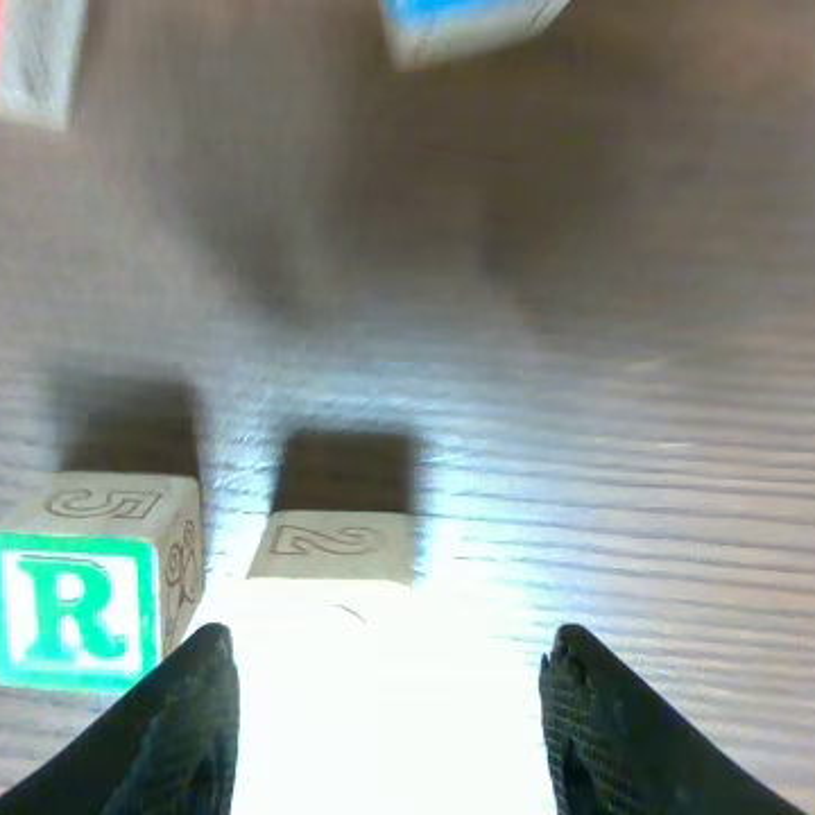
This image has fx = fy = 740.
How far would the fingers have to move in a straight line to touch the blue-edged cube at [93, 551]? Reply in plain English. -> Something like 0.054m.
